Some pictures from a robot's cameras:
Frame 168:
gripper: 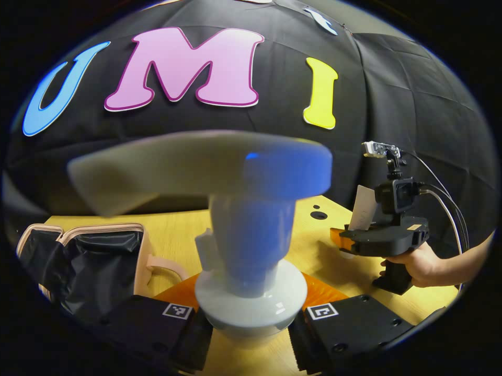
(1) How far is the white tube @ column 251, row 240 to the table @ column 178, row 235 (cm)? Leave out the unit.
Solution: 36.0
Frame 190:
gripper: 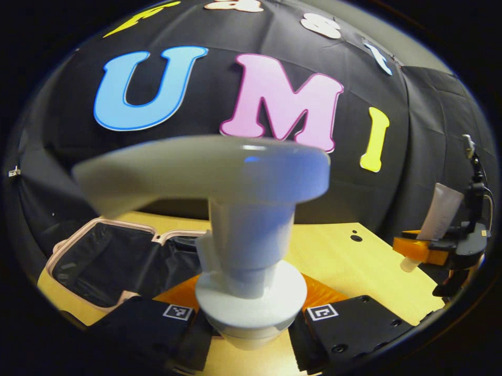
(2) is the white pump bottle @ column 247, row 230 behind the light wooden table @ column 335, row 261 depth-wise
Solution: No
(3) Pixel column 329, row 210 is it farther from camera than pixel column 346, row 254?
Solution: Yes
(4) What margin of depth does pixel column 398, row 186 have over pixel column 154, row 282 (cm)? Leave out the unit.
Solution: 41.7
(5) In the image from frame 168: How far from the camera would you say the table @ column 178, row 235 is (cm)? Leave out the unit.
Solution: 35.7
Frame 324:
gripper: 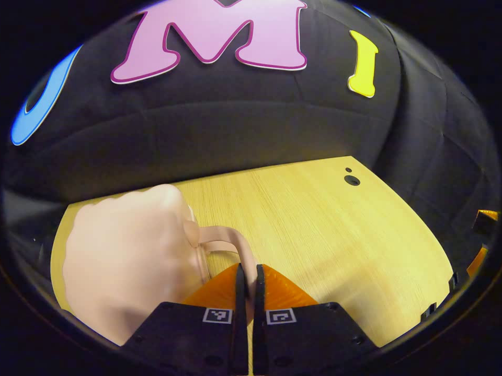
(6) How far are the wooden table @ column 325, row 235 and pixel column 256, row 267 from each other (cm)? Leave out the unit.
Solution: 26.5
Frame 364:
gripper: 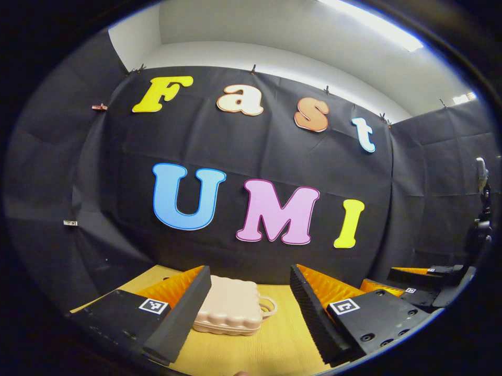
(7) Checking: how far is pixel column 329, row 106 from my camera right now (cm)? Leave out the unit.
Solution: 82.2
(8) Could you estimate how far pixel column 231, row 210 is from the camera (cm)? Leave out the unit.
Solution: 71.4
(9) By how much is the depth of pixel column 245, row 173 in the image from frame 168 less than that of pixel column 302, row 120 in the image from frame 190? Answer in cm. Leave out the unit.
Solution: 39.1
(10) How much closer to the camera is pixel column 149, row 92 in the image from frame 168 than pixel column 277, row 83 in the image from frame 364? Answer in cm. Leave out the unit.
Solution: 52.9
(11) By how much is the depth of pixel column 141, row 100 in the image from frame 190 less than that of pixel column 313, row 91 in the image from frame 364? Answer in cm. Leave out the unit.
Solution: 50.2
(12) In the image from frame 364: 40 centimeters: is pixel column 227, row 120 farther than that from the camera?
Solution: Yes
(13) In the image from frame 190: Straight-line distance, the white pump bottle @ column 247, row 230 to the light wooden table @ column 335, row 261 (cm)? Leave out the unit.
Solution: 49.8
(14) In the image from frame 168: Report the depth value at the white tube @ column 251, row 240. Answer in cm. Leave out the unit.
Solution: 5.7
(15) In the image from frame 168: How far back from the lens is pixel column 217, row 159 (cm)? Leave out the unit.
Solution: 4.5
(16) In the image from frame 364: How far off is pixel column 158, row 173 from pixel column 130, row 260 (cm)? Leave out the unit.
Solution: 59.1
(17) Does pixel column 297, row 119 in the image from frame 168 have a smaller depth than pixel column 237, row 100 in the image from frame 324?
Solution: No
